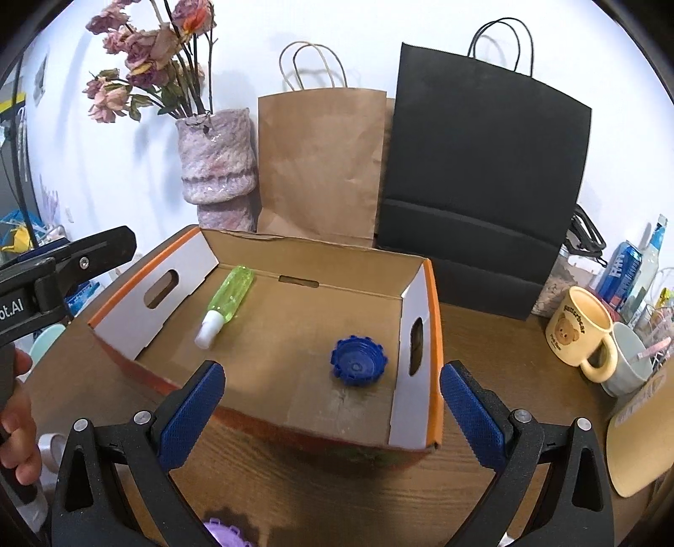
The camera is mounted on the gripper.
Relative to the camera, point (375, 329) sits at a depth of 0.290 metres.
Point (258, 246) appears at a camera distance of 0.336 metres.
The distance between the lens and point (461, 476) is 0.153 metres.
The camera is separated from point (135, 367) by 0.161 metres.
